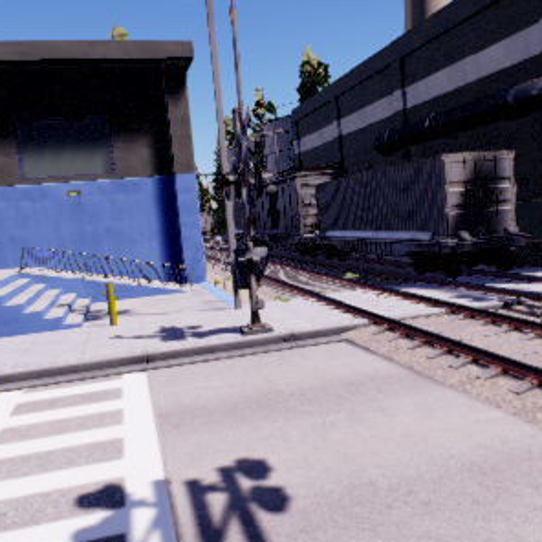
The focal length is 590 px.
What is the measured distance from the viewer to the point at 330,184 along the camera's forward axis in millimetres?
27867

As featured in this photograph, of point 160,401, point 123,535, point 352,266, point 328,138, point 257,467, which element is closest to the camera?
point 123,535

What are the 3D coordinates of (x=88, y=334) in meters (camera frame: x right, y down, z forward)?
(-4.86, 1.70, 15.74)

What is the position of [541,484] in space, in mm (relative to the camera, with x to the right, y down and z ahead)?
(2794, 2207, 5980)

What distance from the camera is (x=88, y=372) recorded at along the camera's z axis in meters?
12.3

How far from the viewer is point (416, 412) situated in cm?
836

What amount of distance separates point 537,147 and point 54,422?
18548 millimetres

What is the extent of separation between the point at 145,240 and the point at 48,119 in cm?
660

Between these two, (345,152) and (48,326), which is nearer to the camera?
(48,326)

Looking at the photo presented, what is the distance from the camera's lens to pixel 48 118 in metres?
25.6

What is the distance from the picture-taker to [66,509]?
6.42 meters

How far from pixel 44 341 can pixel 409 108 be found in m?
21.5

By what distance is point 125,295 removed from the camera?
2351 centimetres

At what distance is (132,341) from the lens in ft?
46.5

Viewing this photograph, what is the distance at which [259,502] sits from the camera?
243 inches

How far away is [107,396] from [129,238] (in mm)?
16922

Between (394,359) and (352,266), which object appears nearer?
(394,359)

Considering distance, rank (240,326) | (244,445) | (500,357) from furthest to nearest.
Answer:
(240,326), (500,357), (244,445)

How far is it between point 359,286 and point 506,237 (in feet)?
16.6

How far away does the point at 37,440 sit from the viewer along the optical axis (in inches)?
342

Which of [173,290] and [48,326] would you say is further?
[173,290]

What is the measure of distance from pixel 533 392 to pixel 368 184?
16.2 m

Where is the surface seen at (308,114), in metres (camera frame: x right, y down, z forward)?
(2.83, -11.67, 43.85)
